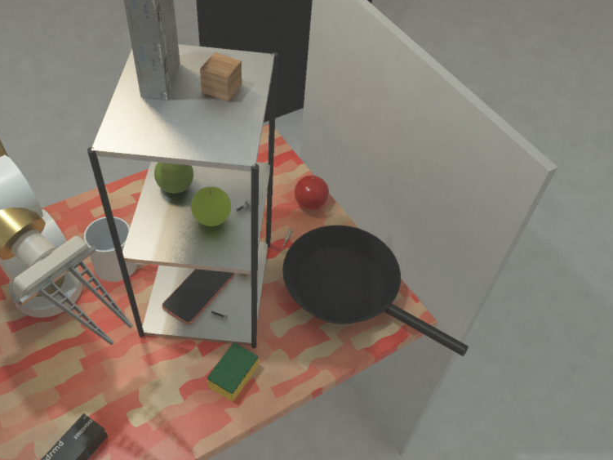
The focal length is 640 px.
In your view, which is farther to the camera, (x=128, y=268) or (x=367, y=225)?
(x=367, y=225)

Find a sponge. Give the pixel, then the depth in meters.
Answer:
[233, 372], 1.145 meters

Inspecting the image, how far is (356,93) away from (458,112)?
327 mm

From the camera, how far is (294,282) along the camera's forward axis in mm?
1312

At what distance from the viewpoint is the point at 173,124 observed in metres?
0.880

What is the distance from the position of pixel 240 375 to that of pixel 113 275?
0.342m

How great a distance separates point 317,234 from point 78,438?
0.603 meters

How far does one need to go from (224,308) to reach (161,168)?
32.5cm

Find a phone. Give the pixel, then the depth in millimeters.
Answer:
[196, 294], 1265 millimeters

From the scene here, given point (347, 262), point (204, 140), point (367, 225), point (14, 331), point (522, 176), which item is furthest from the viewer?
point (367, 225)

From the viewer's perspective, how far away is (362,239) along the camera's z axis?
1.366 meters

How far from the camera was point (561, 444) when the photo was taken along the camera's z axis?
6.844 feet

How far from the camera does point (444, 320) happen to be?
1.469m

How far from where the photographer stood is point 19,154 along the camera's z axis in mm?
2721

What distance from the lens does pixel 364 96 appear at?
139.2 centimetres

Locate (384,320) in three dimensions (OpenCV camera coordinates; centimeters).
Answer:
(15.5, 18.1, 127.8)

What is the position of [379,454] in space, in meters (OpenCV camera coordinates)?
(0.233, 0.712, 2.025)

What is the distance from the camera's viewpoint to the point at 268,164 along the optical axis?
3.864ft

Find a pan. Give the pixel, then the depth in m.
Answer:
(350, 279), 1.330 m

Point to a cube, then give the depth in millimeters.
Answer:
[220,76], 886 millimeters

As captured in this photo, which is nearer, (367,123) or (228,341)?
(228,341)
